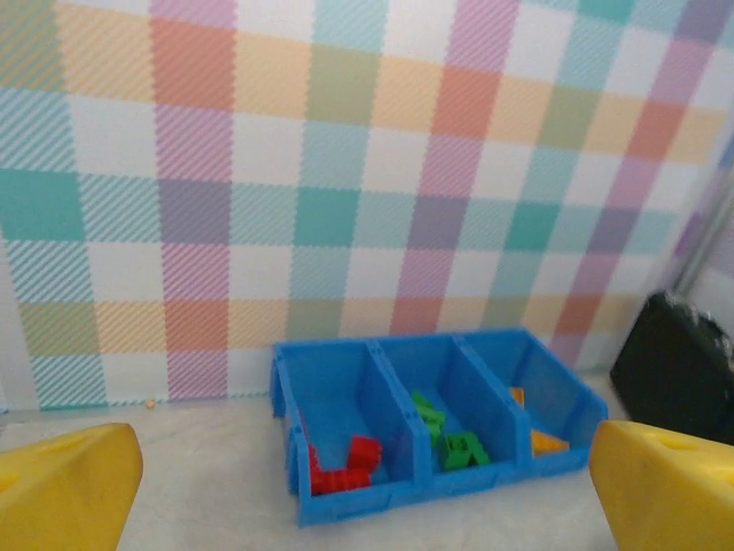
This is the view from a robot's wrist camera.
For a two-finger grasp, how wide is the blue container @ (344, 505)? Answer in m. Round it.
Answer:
0.24 m
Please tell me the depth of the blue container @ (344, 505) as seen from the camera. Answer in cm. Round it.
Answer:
52 cm
